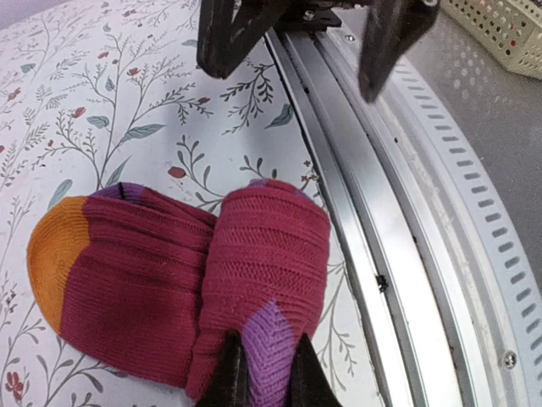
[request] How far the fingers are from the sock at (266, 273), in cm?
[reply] about 3.0 centimeters
